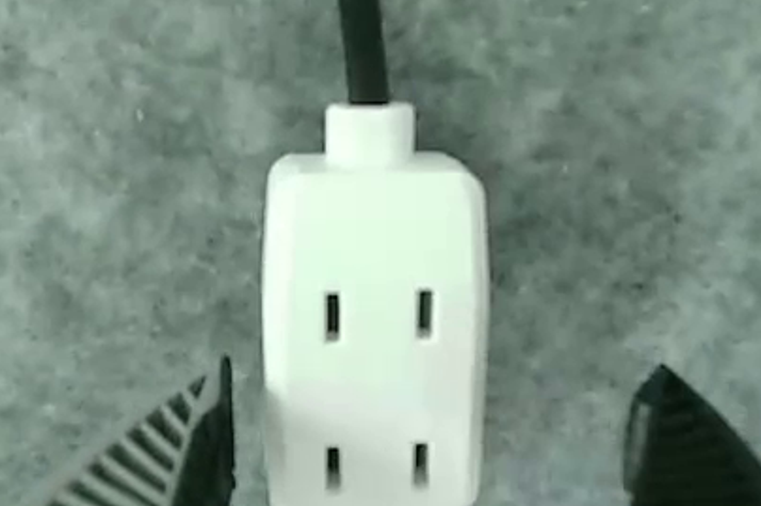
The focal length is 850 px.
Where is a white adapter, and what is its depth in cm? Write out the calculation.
Location: (373, 224)
Edges: (262, 312), (486, 312)
Apparent size = 486 - 262 = 224 px
Actual size: about 3.0 cm
Distance from the camera = focal length * actual size / apparent size = 850 * 3.0 / 224 = 11.4 cm
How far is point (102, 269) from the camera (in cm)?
12.7
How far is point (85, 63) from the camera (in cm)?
11.8
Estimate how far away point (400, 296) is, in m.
0.111
